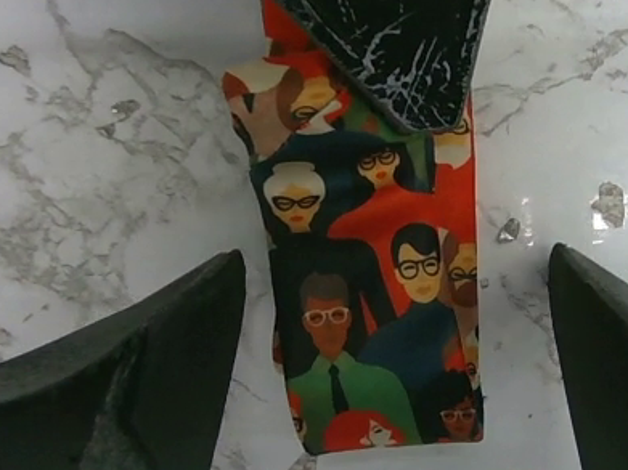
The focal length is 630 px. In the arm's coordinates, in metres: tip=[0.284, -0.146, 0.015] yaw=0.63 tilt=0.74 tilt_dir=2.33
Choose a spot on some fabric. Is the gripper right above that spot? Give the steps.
Fabric: pixel (367, 206)
Where the gripper would land: (395, 263)
Offset right in the picture ≈ -0.003 m
Offset up in the picture ≈ 0.017 m
Picture right, in the arm's axes = (cos(yaw), sin(yaw)) = (cos(0.63), sin(0.63)) = (0.808, 0.589)
Picture up, in the arm's axes = (-sin(yaw), cos(yaw)) = (-0.589, 0.808)
Move = offset right · picture right + offset up · picture up = -0.003 · (0.808, 0.589) + 0.017 · (-0.589, 0.808) = (-0.012, 0.012) m
New position = tip + move = (0.284, -0.146) + (-0.012, 0.012) = (0.272, -0.134) m
Distance to move = √((-0.012)² + 0.012²) = 0.017 m
Lined up (within 0.02 m)? 0.017 < 0.02, so yes
